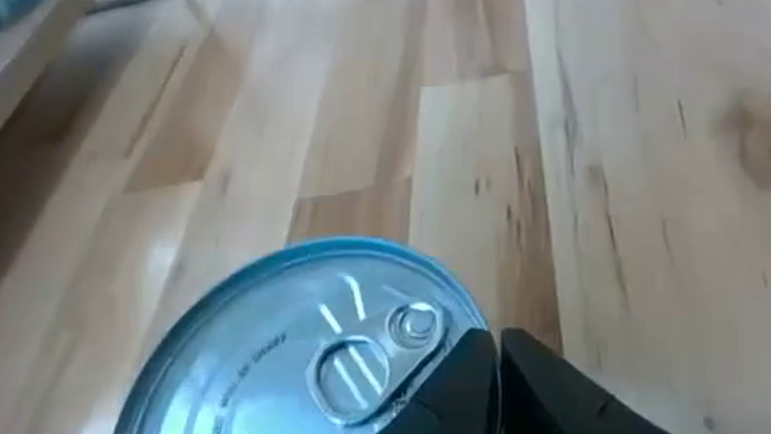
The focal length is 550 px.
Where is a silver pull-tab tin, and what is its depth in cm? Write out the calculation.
Position in the image: (368, 360)
Edges: (317, 406), (438, 307)
Apparent span = √((438 - 317)² + (406 - 307)²) = 156 px
Real span ≈ 3.3 cm
Depth = focal length × real span / apparent span = 550 × 3.3 / 156 = 11.6 cm
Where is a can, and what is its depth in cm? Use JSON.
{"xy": [285, 368], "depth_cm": 12.1}
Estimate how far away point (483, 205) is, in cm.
17.5
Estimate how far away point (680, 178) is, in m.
0.16
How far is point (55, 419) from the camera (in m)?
0.17
